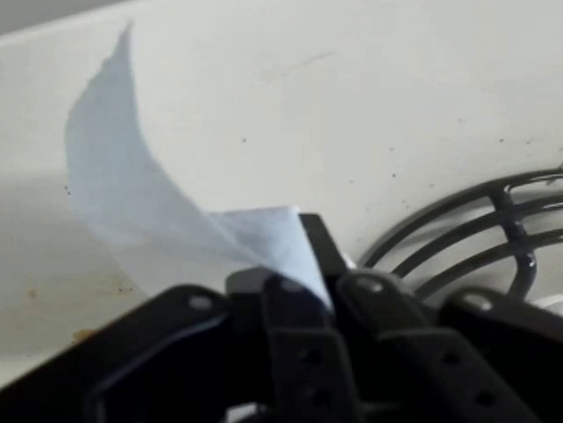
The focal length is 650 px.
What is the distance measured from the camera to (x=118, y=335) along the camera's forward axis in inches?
4.23

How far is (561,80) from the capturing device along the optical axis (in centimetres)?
28.1

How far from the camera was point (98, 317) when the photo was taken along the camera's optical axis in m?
0.338

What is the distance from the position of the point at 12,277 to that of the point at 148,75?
133 mm

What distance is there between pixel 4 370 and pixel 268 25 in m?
0.253

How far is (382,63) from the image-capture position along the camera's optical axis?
0.257 metres

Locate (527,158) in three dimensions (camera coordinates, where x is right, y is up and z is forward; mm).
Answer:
(106, 24, 310)

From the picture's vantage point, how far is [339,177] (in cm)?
29.6

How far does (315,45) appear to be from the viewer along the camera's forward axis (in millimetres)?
245

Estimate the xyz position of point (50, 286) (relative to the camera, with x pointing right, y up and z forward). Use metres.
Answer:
(-0.115, -0.037, 0.313)

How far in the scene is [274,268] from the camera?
14.2 cm

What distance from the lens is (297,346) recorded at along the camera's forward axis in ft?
0.335

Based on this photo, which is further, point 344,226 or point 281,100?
point 344,226

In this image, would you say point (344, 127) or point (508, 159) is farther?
point (508, 159)

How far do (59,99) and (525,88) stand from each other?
0.185 m

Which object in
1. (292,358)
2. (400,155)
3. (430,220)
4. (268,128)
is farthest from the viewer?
(430,220)

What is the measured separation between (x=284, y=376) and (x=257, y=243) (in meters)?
0.064
